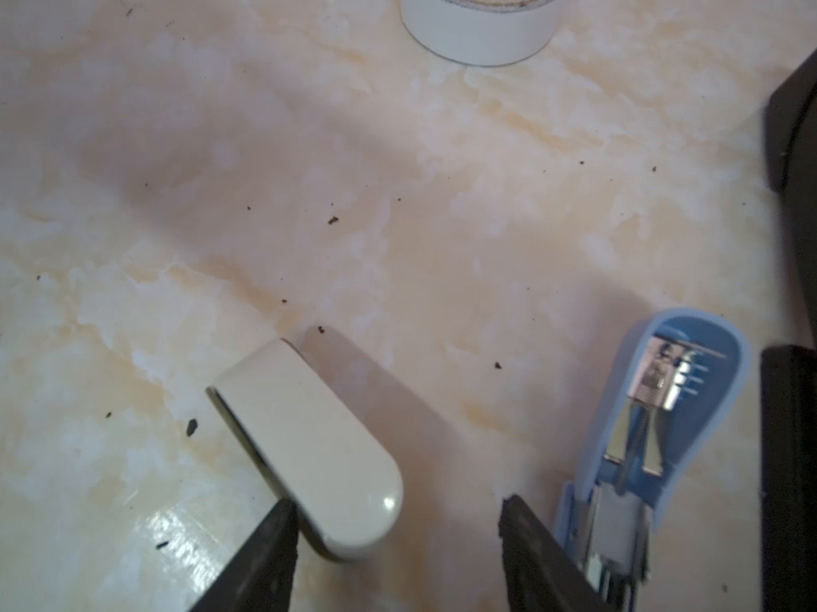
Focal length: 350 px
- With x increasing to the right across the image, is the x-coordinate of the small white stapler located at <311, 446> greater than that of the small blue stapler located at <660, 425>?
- no
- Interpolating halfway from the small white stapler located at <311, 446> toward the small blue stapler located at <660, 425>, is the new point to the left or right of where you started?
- right
